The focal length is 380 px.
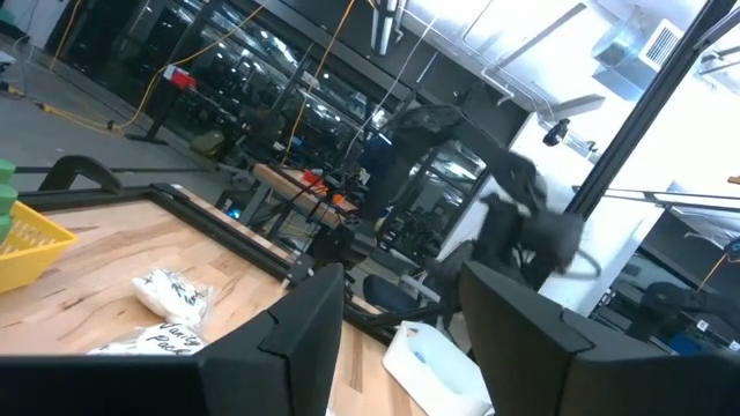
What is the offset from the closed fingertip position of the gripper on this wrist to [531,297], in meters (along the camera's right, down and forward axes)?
(0.024, -0.001, -0.030)

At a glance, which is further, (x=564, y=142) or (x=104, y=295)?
(x=564, y=142)

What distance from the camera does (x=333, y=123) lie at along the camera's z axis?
423.5 centimetres

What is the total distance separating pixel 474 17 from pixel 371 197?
12.264ft

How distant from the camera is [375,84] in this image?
168.93 inches

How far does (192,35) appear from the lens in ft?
13.388

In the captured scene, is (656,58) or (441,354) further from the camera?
(656,58)

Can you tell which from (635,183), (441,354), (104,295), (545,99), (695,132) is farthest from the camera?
(545,99)

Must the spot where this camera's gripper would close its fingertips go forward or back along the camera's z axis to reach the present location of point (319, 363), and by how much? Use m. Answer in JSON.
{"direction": "back", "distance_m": 0.034}

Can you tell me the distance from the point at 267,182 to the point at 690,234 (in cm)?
489.4

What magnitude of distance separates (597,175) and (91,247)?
851 mm

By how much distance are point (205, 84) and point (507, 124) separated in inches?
138.93

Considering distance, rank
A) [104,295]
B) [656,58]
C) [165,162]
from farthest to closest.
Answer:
[165,162] > [656,58] > [104,295]

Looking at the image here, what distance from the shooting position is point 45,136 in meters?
2.792

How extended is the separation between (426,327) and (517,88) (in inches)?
167.40

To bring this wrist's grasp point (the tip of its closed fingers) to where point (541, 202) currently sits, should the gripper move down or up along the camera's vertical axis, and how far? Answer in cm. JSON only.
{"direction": "up", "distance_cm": 3.2}

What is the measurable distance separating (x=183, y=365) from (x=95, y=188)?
0.707m

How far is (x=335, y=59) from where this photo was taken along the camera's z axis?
166.66 inches

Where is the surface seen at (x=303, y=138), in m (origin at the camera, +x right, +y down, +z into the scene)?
(-0.776, -0.830, 4.206)

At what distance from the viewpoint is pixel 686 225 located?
4343 millimetres

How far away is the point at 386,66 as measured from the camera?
14.221 feet

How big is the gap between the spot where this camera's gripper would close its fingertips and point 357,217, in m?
0.632

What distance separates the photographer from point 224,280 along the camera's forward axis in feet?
2.000

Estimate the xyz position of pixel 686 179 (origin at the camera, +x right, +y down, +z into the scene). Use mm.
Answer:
(2910, -300, 3438)

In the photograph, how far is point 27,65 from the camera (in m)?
3.854

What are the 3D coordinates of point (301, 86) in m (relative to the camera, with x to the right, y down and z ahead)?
(-0.802, -1.413, 4.195)

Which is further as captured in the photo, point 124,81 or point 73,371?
point 124,81
